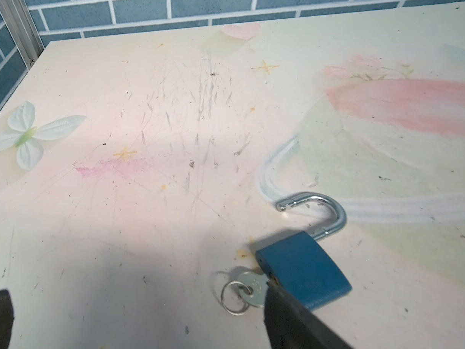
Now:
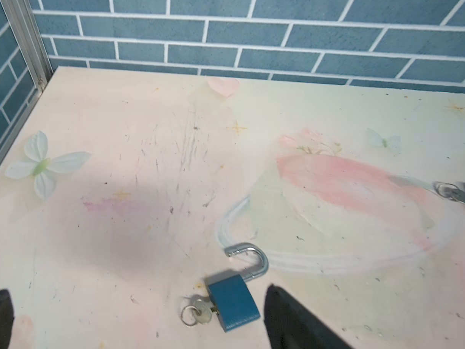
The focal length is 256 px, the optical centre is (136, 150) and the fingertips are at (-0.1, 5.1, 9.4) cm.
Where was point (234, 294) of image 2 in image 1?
[303, 257]
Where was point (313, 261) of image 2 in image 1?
[415, 206]
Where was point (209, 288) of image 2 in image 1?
[260, 255]
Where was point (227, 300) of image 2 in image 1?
[293, 267]
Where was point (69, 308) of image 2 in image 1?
[56, 300]
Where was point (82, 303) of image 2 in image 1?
[74, 291]
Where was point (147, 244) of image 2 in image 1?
[163, 207]
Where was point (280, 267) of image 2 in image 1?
[364, 219]
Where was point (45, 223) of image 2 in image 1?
[27, 196]
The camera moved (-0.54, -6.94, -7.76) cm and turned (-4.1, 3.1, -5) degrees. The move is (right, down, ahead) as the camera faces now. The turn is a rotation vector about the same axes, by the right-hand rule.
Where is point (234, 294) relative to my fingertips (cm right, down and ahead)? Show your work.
In image 1: (303, 257)
Lens distortion: small, but non-square pixels can throw off triangulation
Depth ≈ 24.2 cm
Right of the camera ≈ 9.3 cm
Down from the camera ≈ 12.6 cm
Offset = (right, down, depth) − fingertips = (9.3, 12.6, 24.2) − (-0.1, 5.1, 9.4) = (9.4, 7.5, 14.8) cm
Would the fingertips close on that exact spot? no
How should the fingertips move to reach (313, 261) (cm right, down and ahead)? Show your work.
In image 1: (415, 206)
Lens distortion: small
With the camera's turn undone = (415, 206) rotated by (4.1, -3.1, 5) degrees = (378, 206)
Parallax in x = 378 − 313 = 65 px
Pixels from centre = 378 − 136 = 242 px
Depth = (focal length × move right − pixels from centre × move ahead) / parallax = (256 × (-0.54) − 242 × (-7.76)) / 65 = (-138.24 − (-1877.92)) / 65 = 1739.68 / 65 = 26.8 cm
Right of the camera ≈ 18.7 cm
Down from the camera ≈ 10.8 cm
Offset = (right, down, depth) − fingertips = (18.7, 10.8, 26.8) − (-0.1, 5.1, 9.4) = (18.8, 5.7, 17.4) cm
Would the fingertips close on that exact spot? no
